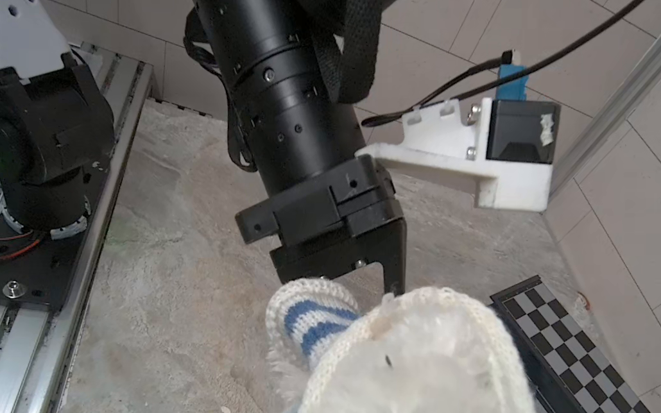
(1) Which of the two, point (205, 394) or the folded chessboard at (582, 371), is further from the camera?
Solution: The folded chessboard at (582, 371).
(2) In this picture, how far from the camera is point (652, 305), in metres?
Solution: ~0.614 metres.
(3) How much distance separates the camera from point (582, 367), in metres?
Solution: ~0.519 metres.
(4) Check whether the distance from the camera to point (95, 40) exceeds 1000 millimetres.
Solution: No.
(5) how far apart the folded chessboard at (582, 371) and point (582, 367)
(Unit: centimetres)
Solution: ~0.6 centimetres.
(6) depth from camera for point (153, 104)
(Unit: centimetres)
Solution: ~64.1 centimetres.
